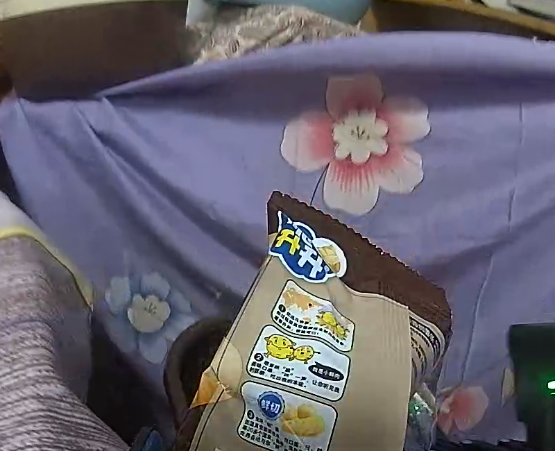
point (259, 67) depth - 17.1 in
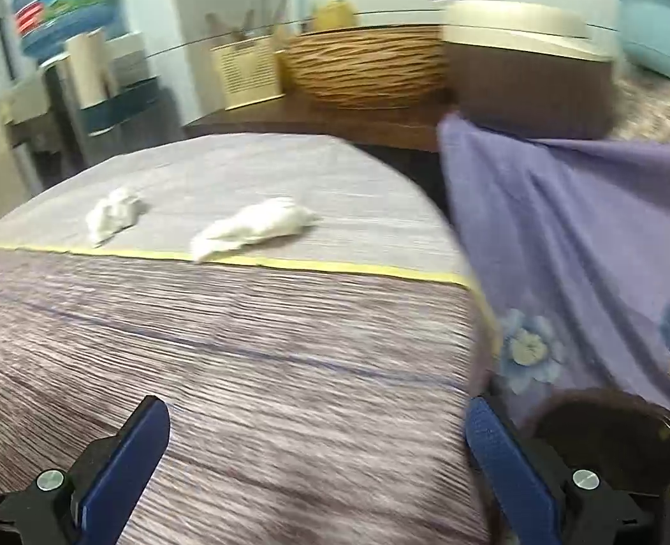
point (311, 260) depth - 11.8 in
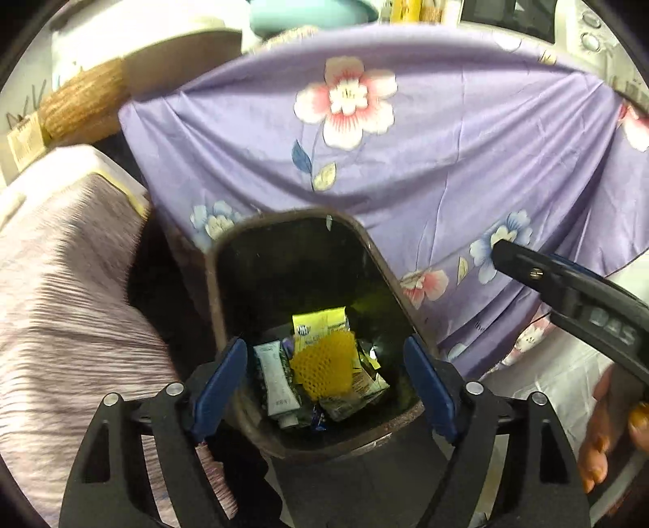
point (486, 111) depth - 9.7 in
